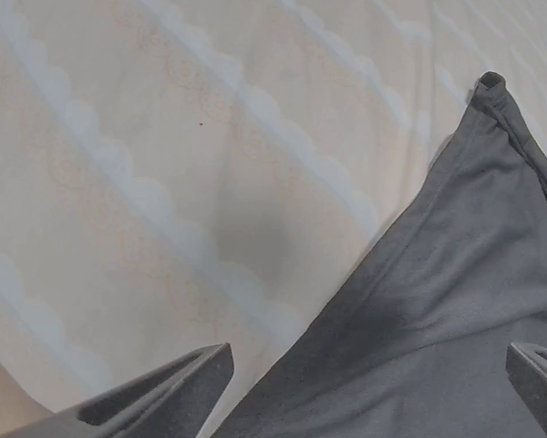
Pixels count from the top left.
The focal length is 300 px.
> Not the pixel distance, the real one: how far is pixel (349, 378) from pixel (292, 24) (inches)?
8.5 in
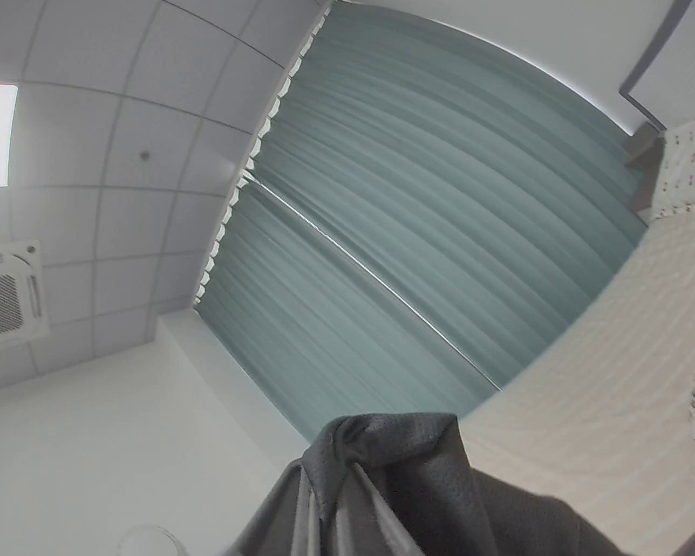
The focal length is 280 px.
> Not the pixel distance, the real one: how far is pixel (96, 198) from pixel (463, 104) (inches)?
95.1 in
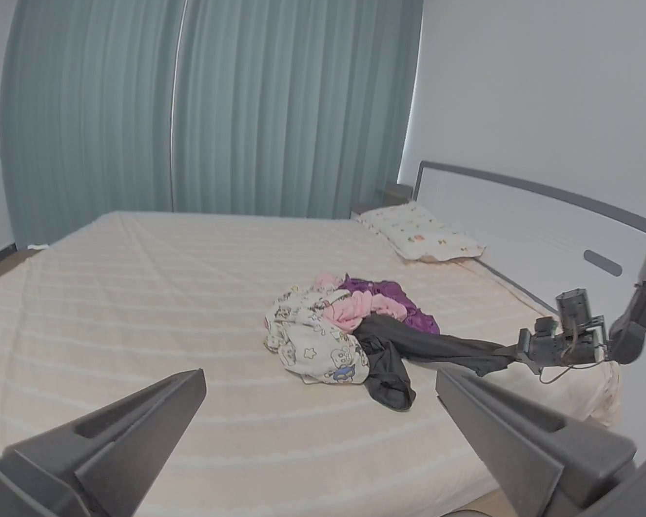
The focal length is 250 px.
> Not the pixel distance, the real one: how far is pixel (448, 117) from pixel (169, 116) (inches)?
71.0 in
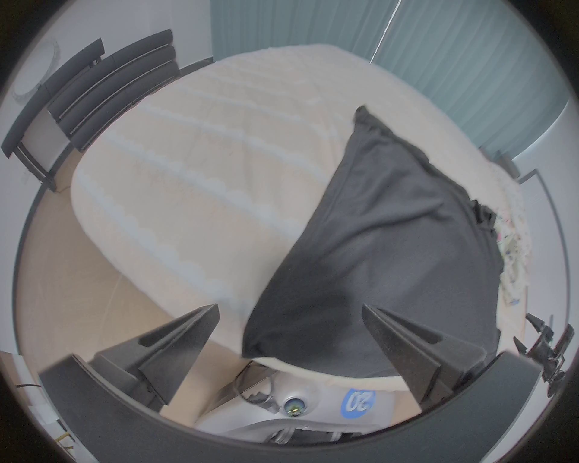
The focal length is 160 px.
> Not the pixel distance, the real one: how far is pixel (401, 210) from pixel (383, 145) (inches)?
4.5 in
